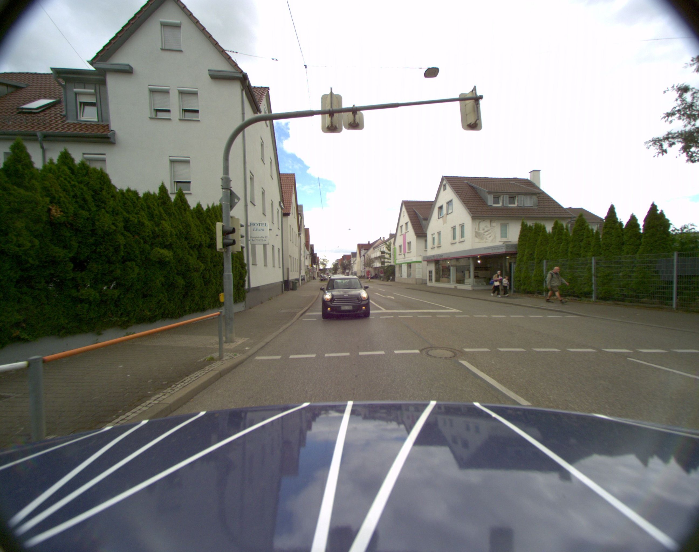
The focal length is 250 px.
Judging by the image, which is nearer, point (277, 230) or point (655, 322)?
point (655, 322)

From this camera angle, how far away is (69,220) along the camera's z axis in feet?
14.4

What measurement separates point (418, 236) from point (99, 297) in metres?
32.0

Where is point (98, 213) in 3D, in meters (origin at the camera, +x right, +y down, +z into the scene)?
(-4.96, -1.29, 4.83)

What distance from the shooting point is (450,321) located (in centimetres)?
875

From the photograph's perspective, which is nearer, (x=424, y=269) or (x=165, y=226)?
(x=165, y=226)

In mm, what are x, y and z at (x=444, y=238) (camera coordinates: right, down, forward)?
(9806, -4226, 25655)

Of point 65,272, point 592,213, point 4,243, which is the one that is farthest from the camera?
point 592,213

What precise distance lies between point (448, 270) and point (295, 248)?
59.7 ft

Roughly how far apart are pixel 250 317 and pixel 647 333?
12.6 metres

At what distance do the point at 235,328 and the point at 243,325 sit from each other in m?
0.47

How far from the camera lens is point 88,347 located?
196 inches

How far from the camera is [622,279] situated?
1048 centimetres

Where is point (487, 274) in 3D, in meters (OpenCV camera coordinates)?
(14.40, -0.44, 25.87)

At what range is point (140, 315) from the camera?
229 inches

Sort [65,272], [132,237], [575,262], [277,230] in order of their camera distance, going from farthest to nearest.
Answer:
[277,230] > [575,262] > [132,237] > [65,272]

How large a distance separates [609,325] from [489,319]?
3.42 m

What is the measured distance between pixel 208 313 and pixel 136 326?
94.3 inches

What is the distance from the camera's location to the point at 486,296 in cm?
1683

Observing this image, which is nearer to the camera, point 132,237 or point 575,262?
point 132,237

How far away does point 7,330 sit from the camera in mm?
3805

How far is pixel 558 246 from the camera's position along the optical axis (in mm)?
13241

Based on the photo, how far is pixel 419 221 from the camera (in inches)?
1368
